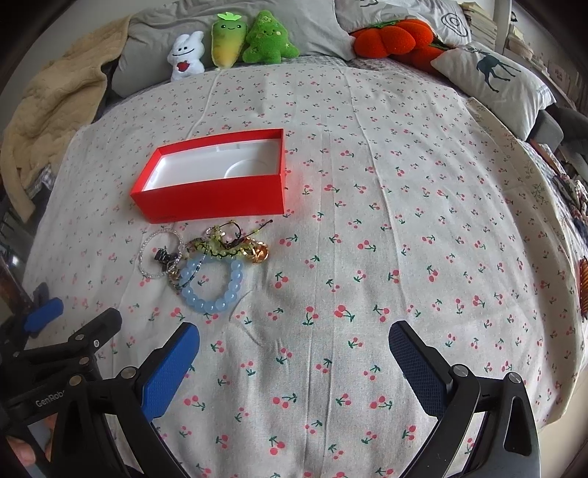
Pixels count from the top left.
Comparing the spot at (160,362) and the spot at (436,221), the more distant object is the spot at (436,221).
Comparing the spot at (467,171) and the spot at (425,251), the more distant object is the spot at (467,171).
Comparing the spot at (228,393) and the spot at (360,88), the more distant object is the spot at (360,88).
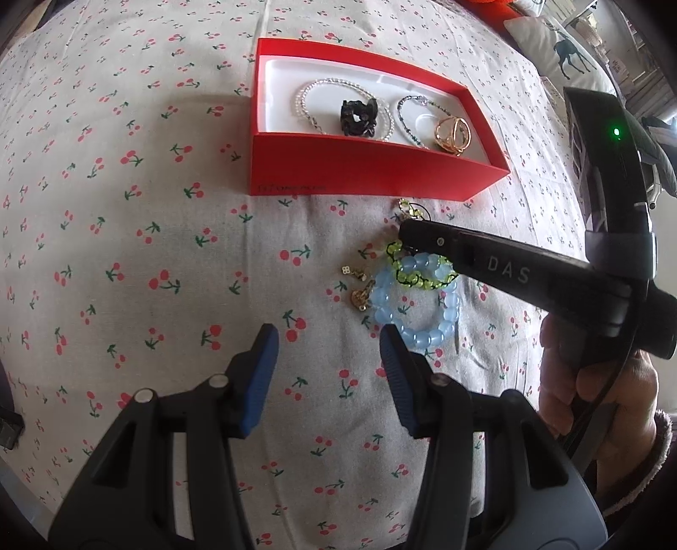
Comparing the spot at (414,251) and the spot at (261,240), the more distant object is the spot at (414,251).
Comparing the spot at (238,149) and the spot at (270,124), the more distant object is the spot at (238,149).
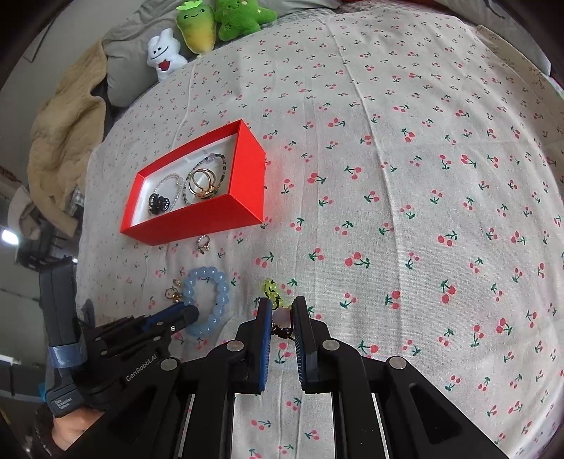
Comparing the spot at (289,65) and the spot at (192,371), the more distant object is the spot at (289,65).
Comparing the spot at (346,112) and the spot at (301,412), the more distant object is the spot at (346,112).
